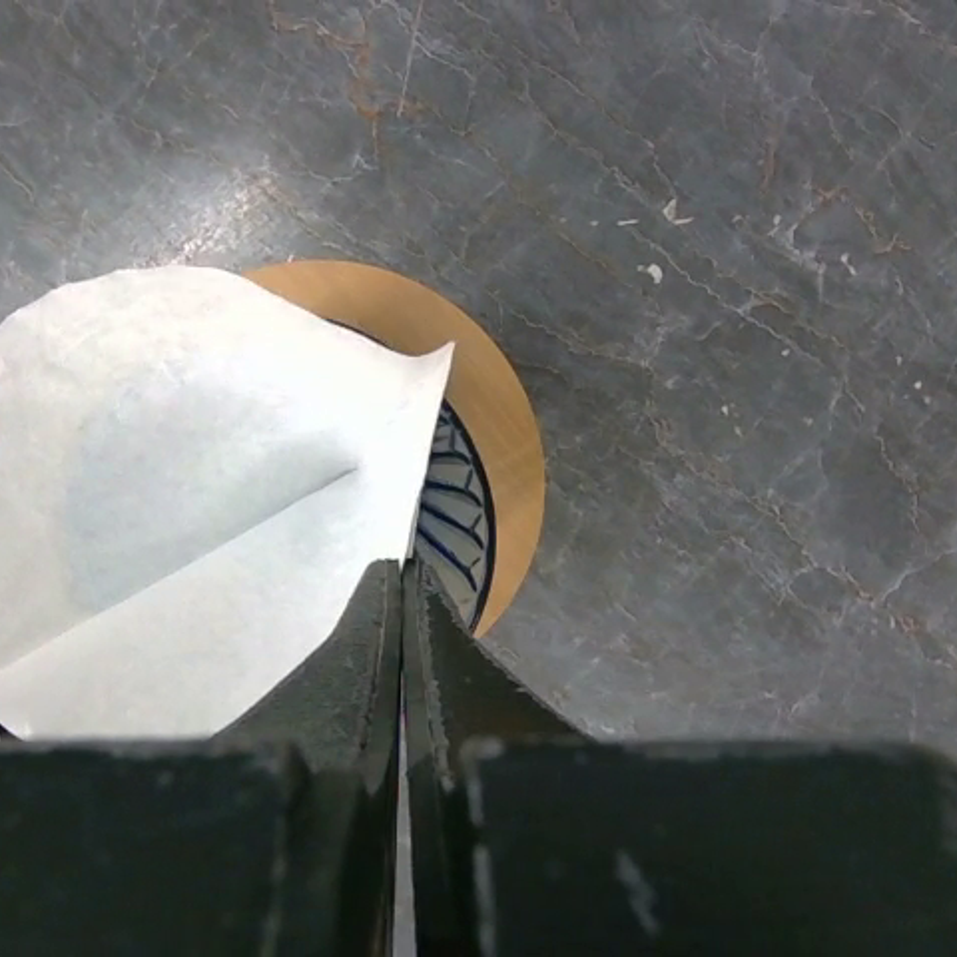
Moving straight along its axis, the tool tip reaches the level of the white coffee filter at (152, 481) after 2 centimetres.
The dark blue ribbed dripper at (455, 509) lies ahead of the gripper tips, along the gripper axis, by 3 centimetres.
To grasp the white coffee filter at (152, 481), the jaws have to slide left.
